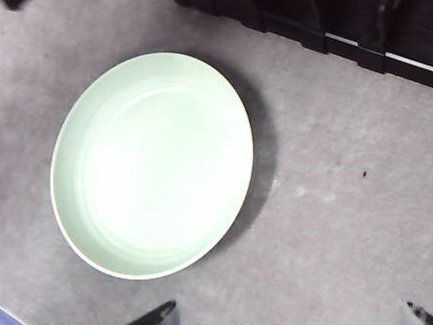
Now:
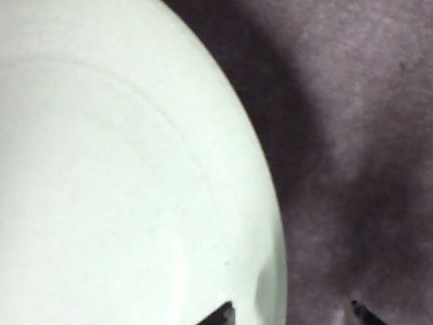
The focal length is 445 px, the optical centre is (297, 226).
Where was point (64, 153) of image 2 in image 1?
[171, 128]
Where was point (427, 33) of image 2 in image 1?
[304, 81]
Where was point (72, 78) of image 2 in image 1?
[178, 100]
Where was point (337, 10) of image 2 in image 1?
[276, 75]
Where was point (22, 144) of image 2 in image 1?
[153, 126]
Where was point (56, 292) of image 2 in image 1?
[160, 185]
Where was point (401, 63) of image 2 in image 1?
[296, 91]
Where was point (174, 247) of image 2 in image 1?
[212, 161]
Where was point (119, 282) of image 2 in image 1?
[188, 177]
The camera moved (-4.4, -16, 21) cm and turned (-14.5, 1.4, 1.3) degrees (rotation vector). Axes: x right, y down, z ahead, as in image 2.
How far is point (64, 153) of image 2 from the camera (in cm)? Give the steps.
In image 1: (171, 128)
Lens distortion: small
With the camera's turn undone = (171, 128) rotated by (14.5, -1.4, -1.3) degrees = (143, 2)
Disparity in y = 2 − 153 = -151 px
Pixels from centre = 2 − 226 = -224 px
Depth = (focal length × move down − pixels from centre × move ahead) ÷ disparity = (445 × (-16) − (-224) × 21) ÷ (-151) = (-7120 − (-4704)) ÷ (-151) = -2416 ÷ (-151) = 16.0 cm
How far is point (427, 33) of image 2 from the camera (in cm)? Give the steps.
In image 1: (304, 81)
Lens distortion: small
With the camera's turn undone = (304, 81) rotated by (14.5, -1.4, -1.3) degrees = (288, -58)
Disparity in x = 288 − 427 = -139 px
Pixels from centre = 288 − 297 = -9 px
Depth = (focal length × move right − pixels from centre × move ahead) ÷ disparity = (445 × (-4.4) − (-9) × 21) ÷ (-139) = (-1958 − (-189)) ÷ (-139) = -1769 ÷ (-139) = 12.7 cm
